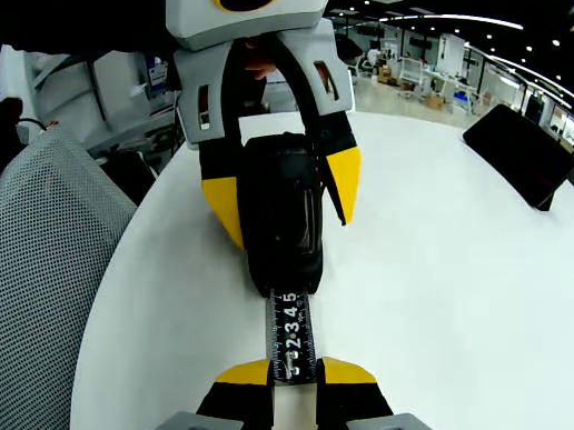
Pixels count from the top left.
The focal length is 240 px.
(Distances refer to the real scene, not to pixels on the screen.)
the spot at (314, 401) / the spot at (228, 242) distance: 6 inches.
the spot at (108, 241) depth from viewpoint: 9 inches.
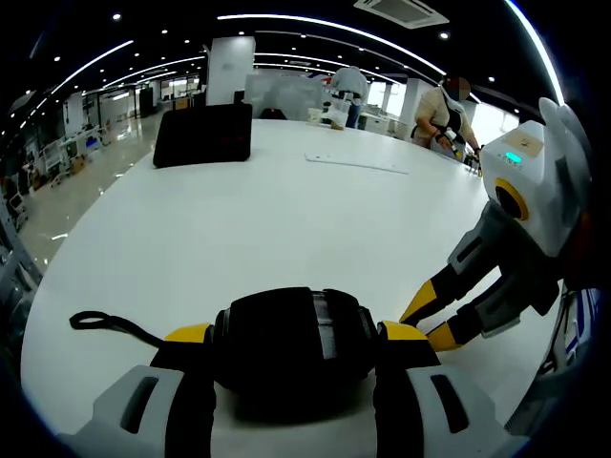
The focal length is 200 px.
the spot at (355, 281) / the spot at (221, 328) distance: 6 inches.
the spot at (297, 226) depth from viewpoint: 11 inches.
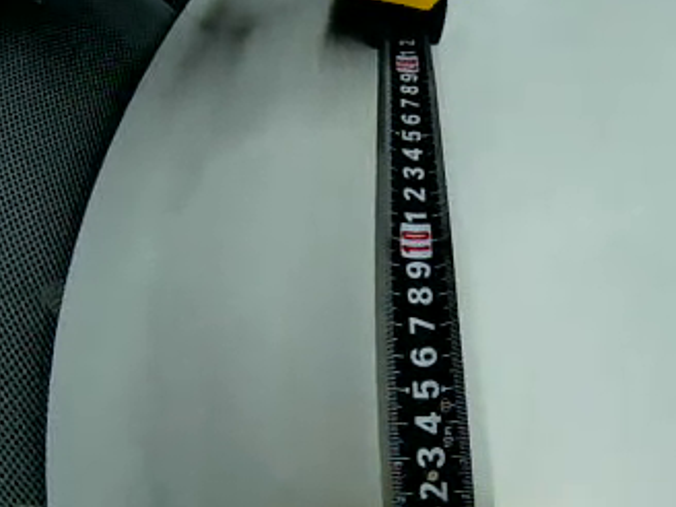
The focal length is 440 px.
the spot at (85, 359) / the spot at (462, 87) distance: 8 inches.
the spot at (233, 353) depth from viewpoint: 6 inches.
